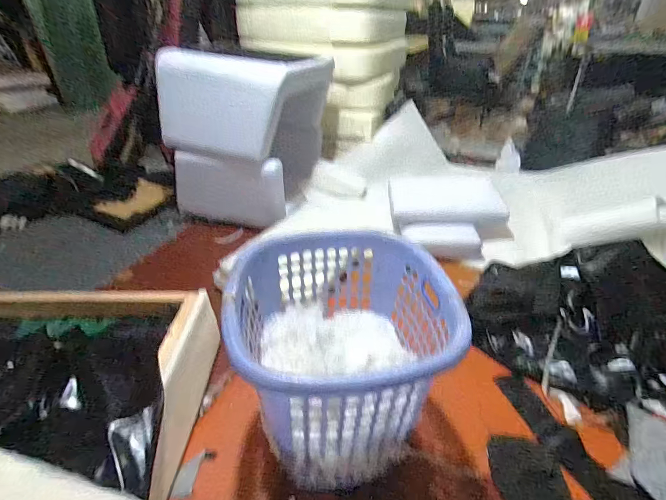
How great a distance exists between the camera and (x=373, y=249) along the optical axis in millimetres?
791

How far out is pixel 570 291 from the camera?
3.816ft

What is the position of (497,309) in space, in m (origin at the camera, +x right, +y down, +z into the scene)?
(0.520, 0.188, 1.131)

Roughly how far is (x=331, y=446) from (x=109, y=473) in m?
0.348

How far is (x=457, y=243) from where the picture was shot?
55.30 inches

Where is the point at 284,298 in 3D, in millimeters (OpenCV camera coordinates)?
(-110, 111, 818)

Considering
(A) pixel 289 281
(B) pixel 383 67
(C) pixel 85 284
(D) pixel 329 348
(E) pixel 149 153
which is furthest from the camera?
(E) pixel 149 153

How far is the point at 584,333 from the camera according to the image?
106.4 cm

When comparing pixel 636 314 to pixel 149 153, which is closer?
pixel 636 314

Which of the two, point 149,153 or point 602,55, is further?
point 149,153

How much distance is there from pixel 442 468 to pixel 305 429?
39.5 cm

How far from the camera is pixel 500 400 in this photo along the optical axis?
35.90 inches

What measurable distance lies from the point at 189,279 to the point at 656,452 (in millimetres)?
1727

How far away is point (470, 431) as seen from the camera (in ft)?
2.782

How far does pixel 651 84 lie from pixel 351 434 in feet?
7.988

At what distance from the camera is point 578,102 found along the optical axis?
2.068 meters

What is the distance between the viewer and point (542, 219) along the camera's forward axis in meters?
1.531

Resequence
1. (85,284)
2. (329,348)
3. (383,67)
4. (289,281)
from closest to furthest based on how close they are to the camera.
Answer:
(329,348) < (289,281) < (85,284) < (383,67)

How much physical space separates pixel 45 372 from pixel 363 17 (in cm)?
220.7

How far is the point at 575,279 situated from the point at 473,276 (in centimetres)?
31.7

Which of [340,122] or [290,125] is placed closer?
[290,125]

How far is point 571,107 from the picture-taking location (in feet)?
6.872

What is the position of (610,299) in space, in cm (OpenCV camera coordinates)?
(86.0, 15.2, 111.3)
